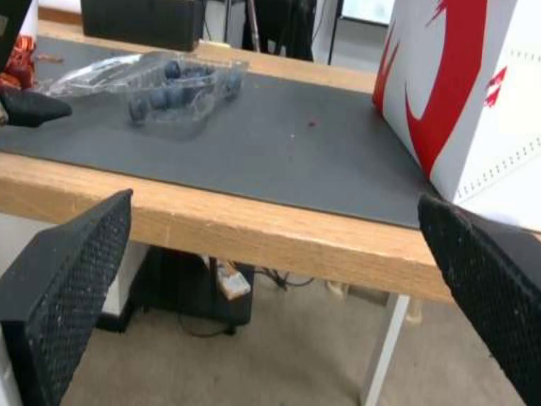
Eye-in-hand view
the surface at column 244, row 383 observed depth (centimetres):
109.5
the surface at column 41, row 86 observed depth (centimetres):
34.7
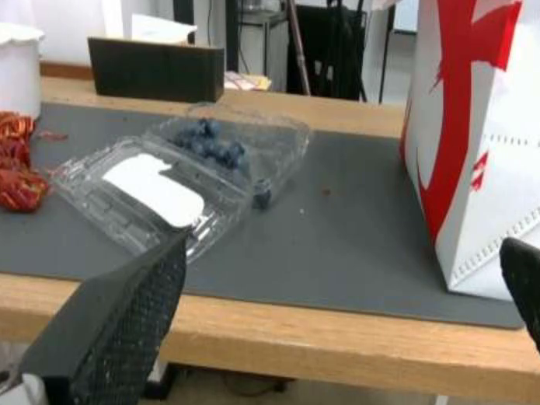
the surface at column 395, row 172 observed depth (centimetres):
49.1
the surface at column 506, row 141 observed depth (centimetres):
24.0
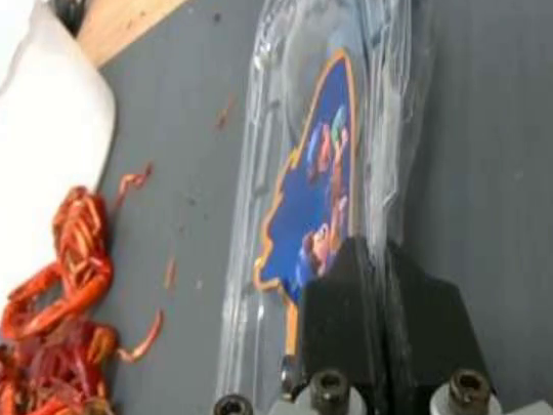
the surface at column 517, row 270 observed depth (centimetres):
15.3
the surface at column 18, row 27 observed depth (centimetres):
37.3
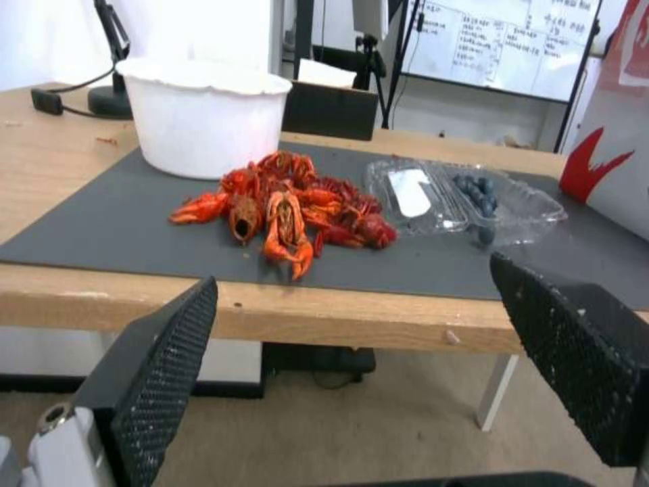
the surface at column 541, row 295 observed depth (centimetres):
9.0
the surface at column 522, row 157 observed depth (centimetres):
82.1
